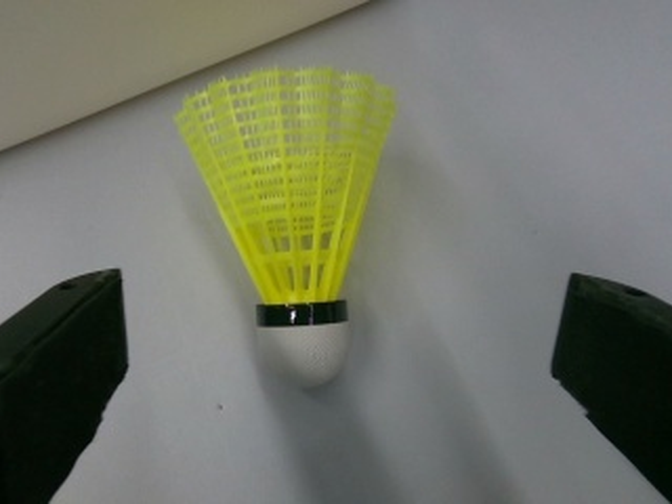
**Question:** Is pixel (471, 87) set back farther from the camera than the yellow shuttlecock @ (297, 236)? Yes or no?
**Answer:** yes

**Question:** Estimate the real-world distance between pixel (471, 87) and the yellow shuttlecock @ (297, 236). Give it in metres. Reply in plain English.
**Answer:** That's roughly 0.104 meters.

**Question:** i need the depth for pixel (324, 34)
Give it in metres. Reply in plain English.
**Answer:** Roughly 0.191 meters from the viewpoint.

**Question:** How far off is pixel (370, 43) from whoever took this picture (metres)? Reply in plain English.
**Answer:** I'd estimate 0.189 meters.

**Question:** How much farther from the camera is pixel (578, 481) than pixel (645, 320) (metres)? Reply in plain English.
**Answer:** That's about 0.057 meters.

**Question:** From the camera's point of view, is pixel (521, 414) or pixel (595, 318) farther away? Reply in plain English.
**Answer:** pixel (521, 414)

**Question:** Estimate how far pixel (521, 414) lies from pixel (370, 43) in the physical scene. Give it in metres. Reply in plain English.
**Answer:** Looks like 0.148 meters.

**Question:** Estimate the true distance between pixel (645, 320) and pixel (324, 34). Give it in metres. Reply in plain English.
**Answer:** Approximately 0.164 meters.

